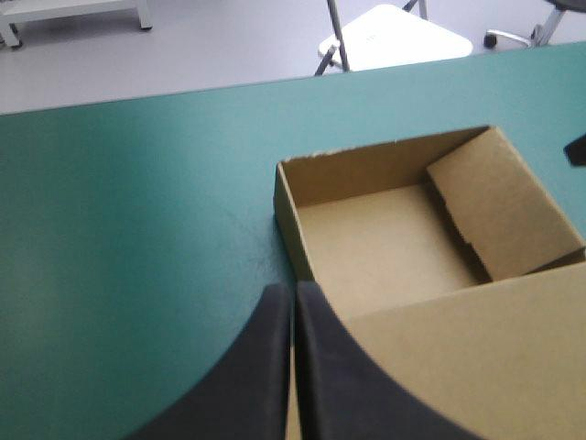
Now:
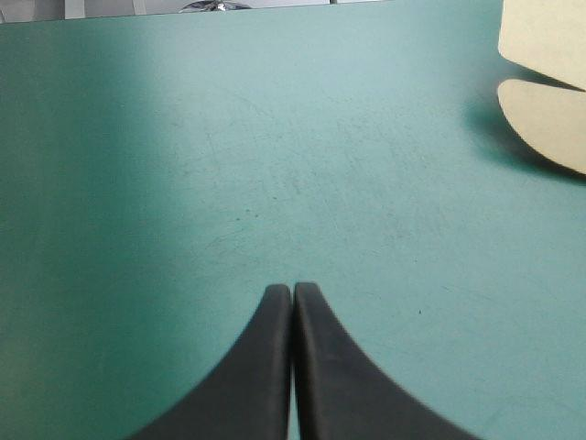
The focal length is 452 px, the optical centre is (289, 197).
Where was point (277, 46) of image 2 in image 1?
[262, 143]
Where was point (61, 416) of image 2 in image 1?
out of view
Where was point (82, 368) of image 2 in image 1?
out of view
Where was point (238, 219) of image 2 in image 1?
hidden
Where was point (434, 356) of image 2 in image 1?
out of view
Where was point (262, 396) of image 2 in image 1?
on the gripper
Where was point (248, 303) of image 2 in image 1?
out of view
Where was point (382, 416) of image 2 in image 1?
on the gripper
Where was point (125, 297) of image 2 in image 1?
out of view
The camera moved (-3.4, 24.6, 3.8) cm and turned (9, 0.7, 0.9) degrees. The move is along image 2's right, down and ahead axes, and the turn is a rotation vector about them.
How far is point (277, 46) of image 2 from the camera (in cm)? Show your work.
Match in image 1: (262, 143)
Lens distortion: small
Without the rotation = (262, 143) rotated by (-9, -0.7, -0.9) degrees = (256, 215)
Disparity in y = 215 − 46 = 169 px
Pixels from centre = 215 − 197 = 18 px
Depth = (focal length × move down − pixels from centre × move ahead) ÷ disparity = (452 × 24.6 − 18 × 3.8) ÷ 169 = (11119.2 − 68.4) ÷ 169 = 11050.8 ÷ 169 = 65.4 cm
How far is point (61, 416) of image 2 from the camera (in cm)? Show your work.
Match in image 1: out of view, so can't triangulate
Estimated depth ≈ 28.0 cm
